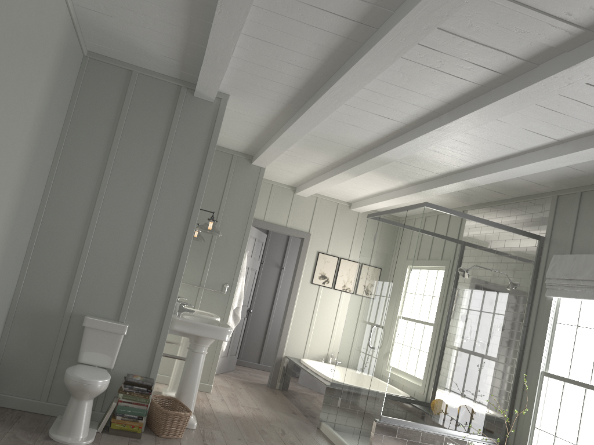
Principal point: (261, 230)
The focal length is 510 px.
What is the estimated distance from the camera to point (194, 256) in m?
5.88

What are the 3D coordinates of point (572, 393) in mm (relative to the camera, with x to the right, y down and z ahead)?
(2416, 1269, 3983)

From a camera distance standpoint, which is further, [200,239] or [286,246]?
[286,246]

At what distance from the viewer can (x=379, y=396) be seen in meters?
4.41

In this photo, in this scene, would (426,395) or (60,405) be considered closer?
(60,405)

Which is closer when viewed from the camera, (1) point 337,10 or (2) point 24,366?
(1) point 337,10

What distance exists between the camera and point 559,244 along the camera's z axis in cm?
448

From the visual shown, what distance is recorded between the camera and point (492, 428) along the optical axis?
4.50m

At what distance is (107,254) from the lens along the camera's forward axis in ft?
13.1

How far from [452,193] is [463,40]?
3.19 meters

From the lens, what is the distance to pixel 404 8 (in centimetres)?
243

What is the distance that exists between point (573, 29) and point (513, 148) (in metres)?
1.68

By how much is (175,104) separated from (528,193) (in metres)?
3.42

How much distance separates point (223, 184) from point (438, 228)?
256 centimetres

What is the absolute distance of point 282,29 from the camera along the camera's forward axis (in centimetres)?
299

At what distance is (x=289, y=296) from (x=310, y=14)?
488cm

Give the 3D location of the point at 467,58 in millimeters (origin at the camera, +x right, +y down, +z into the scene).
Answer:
(1135, -946, 2820)

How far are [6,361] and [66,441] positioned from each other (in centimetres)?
85

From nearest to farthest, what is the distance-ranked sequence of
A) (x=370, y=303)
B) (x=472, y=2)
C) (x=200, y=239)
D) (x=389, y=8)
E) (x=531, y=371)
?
(x=472, y=2)
(x=389, y=8)
(x=531, y=371)
(x=370, y=303)
(x=200, y=239)

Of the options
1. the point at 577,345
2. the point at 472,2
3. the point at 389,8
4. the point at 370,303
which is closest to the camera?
the point at 472,2

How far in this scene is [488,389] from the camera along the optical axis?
451 cm

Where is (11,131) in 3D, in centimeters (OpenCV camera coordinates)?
(-138, -55, 283)

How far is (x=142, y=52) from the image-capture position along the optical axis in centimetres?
381
